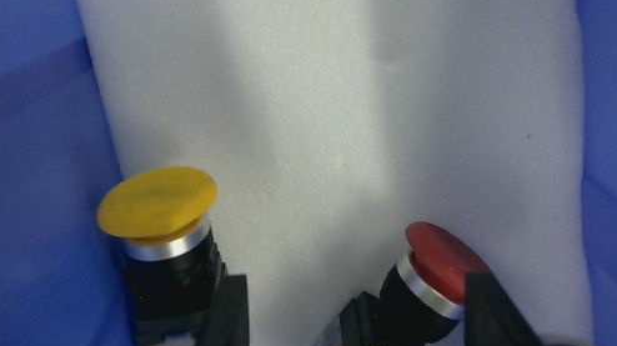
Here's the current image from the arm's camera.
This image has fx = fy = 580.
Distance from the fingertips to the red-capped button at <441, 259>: 52 mm.
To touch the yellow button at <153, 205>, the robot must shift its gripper 63 mm to the left, 19 mm up and 27 mm forward.
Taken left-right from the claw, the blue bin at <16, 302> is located 84 mm to the left.
